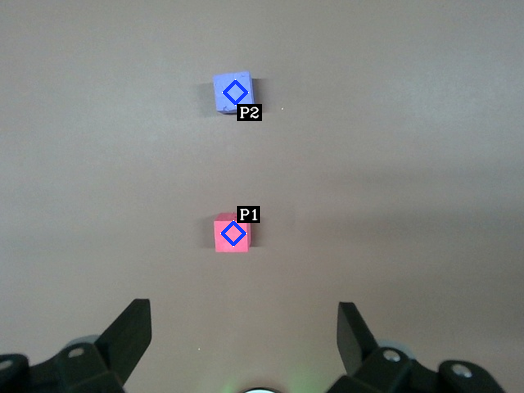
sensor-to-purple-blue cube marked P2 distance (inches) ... 21
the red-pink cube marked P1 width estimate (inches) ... 3
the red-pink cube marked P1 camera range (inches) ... 23
